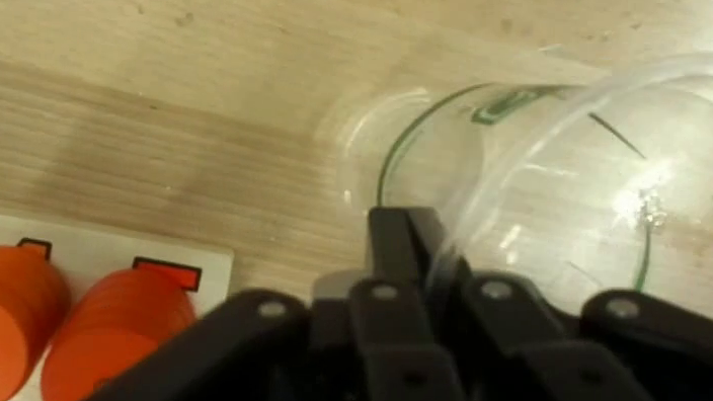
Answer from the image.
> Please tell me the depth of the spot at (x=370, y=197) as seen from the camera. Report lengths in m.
~0.257 m.
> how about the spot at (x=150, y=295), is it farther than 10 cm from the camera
Yes.
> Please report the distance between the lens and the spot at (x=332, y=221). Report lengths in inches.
~10.1 in.
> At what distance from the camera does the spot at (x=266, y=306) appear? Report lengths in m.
~0.117 m.
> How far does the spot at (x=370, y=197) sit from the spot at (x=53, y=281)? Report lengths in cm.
~11.1 cm.
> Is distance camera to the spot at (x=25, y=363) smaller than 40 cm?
Yes.
